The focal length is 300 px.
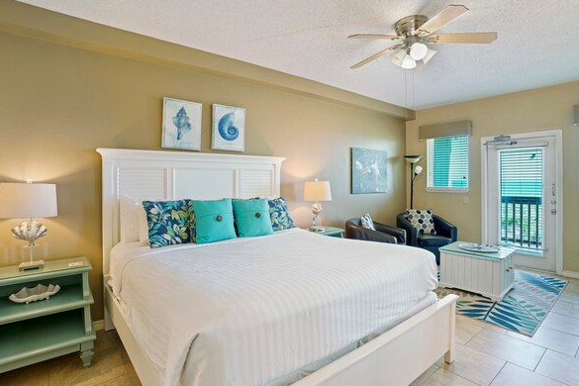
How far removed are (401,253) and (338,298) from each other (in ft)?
2.73

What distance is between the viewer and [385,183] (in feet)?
17.8

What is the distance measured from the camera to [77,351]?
7.21 feet

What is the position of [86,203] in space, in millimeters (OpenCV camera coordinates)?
(-1804, 94, 2585)

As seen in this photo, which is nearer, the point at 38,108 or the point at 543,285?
the point at 38,108

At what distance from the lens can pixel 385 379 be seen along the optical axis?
63.1 inches

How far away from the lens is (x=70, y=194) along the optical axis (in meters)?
2.51

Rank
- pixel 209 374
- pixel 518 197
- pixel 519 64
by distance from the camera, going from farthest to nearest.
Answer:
pixel 518 197 > pixel 519 64 > pixel 209 374

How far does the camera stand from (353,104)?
4676 mm

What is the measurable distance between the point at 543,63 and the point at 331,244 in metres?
3.34

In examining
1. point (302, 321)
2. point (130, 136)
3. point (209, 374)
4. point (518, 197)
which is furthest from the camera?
point (518, 197)

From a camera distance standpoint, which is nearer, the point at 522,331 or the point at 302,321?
the point at 302,321

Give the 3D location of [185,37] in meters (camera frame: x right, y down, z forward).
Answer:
(-0.97, -1.44, 2.76)

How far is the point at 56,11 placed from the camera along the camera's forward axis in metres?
2.33

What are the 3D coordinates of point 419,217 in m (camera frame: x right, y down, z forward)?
(2.10, 0.40, 4.86)

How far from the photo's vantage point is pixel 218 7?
2.31 metres

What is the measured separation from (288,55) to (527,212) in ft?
13.7

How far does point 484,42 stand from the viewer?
231 centimetres

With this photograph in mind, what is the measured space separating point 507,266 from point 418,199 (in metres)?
2.48

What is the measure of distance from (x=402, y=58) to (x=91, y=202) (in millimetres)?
3074

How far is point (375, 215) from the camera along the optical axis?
527cm

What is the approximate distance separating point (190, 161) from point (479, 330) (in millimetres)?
3164

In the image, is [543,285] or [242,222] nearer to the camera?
[242,222]
